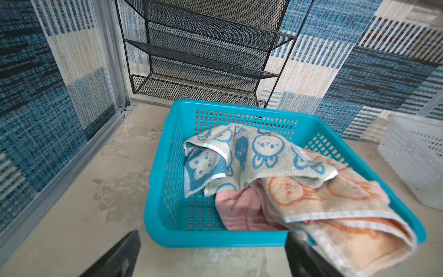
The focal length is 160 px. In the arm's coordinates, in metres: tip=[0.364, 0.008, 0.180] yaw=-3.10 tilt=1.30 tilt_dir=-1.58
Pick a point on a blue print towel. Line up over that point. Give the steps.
Blue print towel: at (252, 154)
Where the gripper would land: (190, 274)
Offset right in the picture ~ 0.082 m
Offset up in the picture ~ 0.131 m
Picture right, in the arm's axes = (cos(yaw), sin(yaw)) = (cos(-3.10), sin(-3.10)) = (-0.999, -0.042)
Picture up, in the arm's axes = (-sin(yaw), cos(yaw)) = (0.042, -0.999)
Move = offset right * picture right + offset up * picture up = 0.082 * (-0.999, -0.042) + 0.131 * (0.042, -0.999) = (-0.076, -0.134) m
Target = tip + move = (0.364, 0.008) + (-0.076, -0.134) = (0.288, -0.126) m
Distance to move = sqrt((-0.076)**2 + (-0.134)**2) = 0.154 m
Lined up before the move (within 0.02 m)? 0.154 >= 0.02, so no
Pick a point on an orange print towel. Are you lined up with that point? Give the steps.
Orange print towel: at (336, 203)
Where the gripper would land: (190, 274)
Offset right in the picture ~ 0.150 m
Offset up in the picture ~ 0.042 m
Picture right, in the arm's axes = (cos(yaw), sin(yaw)) = (cos(-3.10), sin(-3.10)) = (-0.999, -0.042)
Picture up, in the arm's axes = (-sin(yaw), cos(yaw)) = (0.042, -0.999)
Move = offset right * picture right + offset up * picture up = 0.150 * (-0.999, -0.042) + 0.042 * (0.042, -0.999) = (-0.148, -0.048) m
Target = tip + move = (0.364, 0.008) + (-0.148, -0.048) = (0.216, -0.040) m
Distance to move = sqrt((-0.148)**2 + (-0.048)**2) = 0.156 m
Lined up (within 0.02 m)? 0.156 >= 0.02, so no
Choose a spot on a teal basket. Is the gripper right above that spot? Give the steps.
Teal basket: at (165, 168)
Where the gripper would land: (190, 274)
Offset right in the picture ~ -0.047 m
Offset up in the picture ~ 0.086 m
Picture right, in the arm's axes = (cos(yaw), sin(yaw)) = (cos(-3.10), sin(-3.10)) = (-0.999, -0.042)
Picture up, in the arm's axes = (-sin(yaw), cos(yaw)) = (0.042, -0.999)
Move = offset right * picture right + offset up * picture up = -0.047 * (-0.999, -0.042) + 0.086 * (0.042, -0.999) = (0.051, -0.084) m
Target = tip + move = (0.364, 0.008) + (0.051, -0.084) = (0.415, -0.076) m
Distance to move = sqrt(0.051**2 + (-0.084)**2) = 0.098 m
Lined up (within 0.02 m)? 0.098 >= 0.02, so no
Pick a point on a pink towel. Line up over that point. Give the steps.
Pink towel: at (239, 208)
Where the gripper would land: (190, 274)
Offset right in the picture ~ 0.073 m
Offset up in the picture ~ 0.079 m
Picture right, in the arm's axes = (cos(yaw), sin(yaw)) = (cos(-3.10), sin(-3.10)) = (-0.999, -0.042)
Picture up, in the arm's axes = (-sin(yaw), cos(yaw)) = (0.042, -0.999)
Move = offset right * picture right + offset up * picture up = 0.073 * (-0.999, -0.042) + 0.079 * (0.042, -0.999) = (-0.070, -0.082) m
Target = tip + move = (0.364, 0.008) + (-0.070, -0.082) = (0.294, -0.074) m
Distance to move = sqrt((-0.070)**2 + (-0.082)**2) = 0.108 m
Lined up before the move (within 0.02 m)? 0.108 >= 0.02, so no
